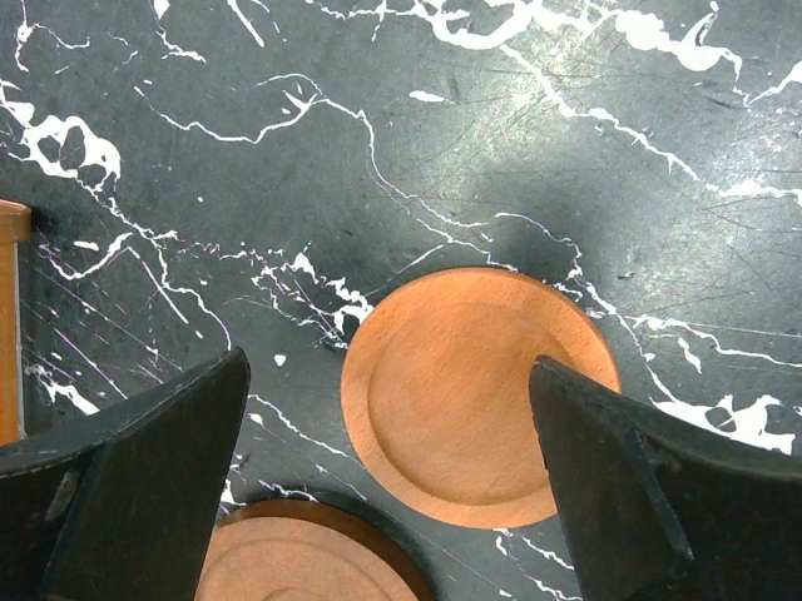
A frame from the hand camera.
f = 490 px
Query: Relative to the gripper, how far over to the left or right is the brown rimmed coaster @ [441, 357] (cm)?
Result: To line the gripper up with the brown rimmed coaster @ [441, 357], it needs to move 1.8 cm to the right.
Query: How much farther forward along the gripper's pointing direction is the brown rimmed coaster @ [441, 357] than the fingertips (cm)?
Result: The axial distance from the jaws to the brown rimmed coaster @ [441, 357] is 0.7 cm.
